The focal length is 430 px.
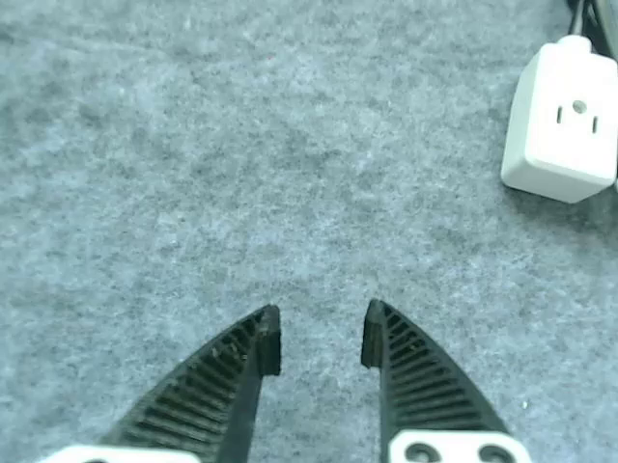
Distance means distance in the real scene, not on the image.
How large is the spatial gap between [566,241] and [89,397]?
0.163m

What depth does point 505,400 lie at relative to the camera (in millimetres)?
139

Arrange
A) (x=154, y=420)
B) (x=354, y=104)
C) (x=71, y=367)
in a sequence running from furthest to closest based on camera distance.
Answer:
1. (x=354, y=104)
2. (x=71, y=367)
3. (x=154, y=420)

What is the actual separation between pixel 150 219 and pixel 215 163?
2.9 centimetres

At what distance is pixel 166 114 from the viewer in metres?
0.152

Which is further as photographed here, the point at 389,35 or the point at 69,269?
the point at 389,35

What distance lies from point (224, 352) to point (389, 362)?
3.9cm

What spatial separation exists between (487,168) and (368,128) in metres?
0.044

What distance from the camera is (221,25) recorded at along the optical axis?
160 mm

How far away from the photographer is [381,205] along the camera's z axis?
149 millimetres

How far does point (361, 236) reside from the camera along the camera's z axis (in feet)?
0.484

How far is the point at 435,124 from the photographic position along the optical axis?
0.513 feet

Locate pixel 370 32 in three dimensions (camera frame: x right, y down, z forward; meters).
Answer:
(0.019, -0.074, 0.163)

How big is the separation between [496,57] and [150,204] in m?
0.136

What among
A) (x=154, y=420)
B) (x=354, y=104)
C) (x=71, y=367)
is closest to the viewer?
(x=154, y=420)

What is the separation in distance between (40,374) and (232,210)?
77 mm

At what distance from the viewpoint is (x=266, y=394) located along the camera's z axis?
0.137 metres

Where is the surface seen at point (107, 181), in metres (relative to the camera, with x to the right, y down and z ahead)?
(-0.071, -0.017, 0.147)

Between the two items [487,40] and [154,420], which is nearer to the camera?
[154,420]

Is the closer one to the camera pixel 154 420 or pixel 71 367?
pixel 154 420

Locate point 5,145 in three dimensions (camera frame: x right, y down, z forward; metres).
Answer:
(-0.107, -0.029, 0.148)

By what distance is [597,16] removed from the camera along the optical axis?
0.159 m

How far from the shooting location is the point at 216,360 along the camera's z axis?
0.329 ft
